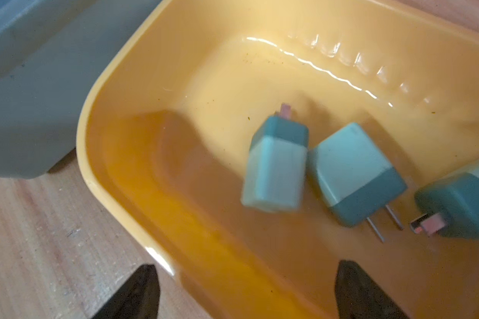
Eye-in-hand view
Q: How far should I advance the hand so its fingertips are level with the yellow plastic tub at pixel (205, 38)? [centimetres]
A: 15.2 centimetres in the pointing direction.
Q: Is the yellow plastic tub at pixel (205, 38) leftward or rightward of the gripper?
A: Left.
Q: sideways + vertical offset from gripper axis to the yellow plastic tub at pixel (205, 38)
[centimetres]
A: It's 3.4 centimetres left and 5.7 centimetres up in the gripper's frame.
